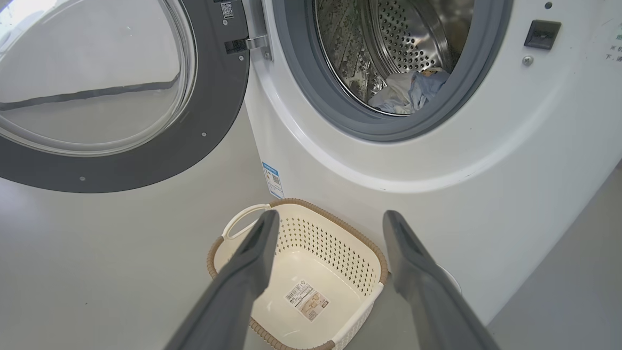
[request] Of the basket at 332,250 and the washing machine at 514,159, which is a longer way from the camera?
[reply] basket
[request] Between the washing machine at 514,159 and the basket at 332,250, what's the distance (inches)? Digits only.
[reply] 14.2
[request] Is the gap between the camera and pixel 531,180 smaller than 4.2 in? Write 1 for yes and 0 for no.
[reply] 0
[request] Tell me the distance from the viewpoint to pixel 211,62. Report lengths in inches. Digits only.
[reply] 15.8
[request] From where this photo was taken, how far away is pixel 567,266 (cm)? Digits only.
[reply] 48.3
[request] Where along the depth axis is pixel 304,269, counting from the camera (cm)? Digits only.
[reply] 54.7
